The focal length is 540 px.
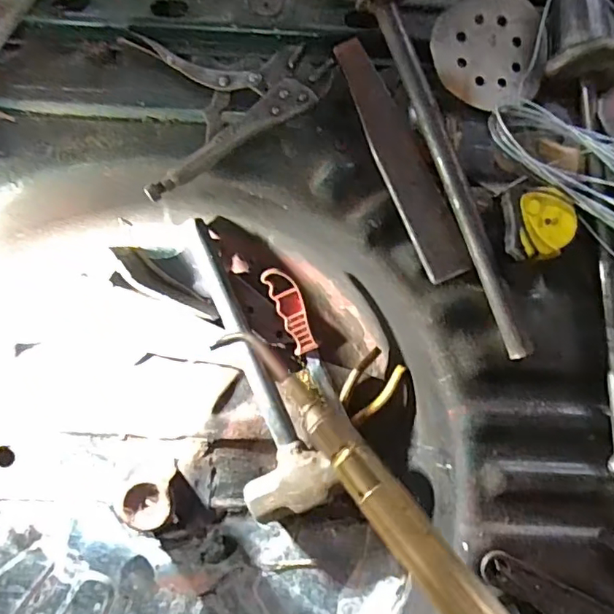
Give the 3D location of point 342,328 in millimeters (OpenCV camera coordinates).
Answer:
(42, 26, 647)

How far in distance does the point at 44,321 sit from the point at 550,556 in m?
0.590

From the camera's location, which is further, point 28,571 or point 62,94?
point 28,571

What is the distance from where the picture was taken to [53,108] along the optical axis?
535 mm

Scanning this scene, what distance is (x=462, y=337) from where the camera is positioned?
519 mm

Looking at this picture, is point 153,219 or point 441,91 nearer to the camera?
point 441,91

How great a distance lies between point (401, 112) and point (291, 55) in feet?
0.394

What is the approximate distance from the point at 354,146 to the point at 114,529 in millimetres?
483

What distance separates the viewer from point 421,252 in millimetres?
514

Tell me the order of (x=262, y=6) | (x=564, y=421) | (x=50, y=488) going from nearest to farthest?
(x=564, y=421) → (x=262, y=6) → (x=50, y=488)

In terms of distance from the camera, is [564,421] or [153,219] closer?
[564,421]

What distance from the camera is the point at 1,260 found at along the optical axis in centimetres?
59.8

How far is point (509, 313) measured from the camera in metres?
0.497

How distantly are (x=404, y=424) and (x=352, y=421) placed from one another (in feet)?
0.208

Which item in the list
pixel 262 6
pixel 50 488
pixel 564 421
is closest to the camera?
pixel 564 421

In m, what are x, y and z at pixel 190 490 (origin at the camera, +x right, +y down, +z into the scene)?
(-0.129, 0.203, 0.601)

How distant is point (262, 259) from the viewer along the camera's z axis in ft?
2.155

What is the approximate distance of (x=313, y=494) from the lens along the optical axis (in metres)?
0.567

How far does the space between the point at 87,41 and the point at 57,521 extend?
516 mm

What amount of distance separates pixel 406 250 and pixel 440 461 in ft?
0.721

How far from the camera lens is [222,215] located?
62.6 cm

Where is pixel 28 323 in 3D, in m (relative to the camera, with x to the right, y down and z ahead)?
(-0.326, 0.019, 0.636)

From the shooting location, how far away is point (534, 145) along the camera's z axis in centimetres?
51.2
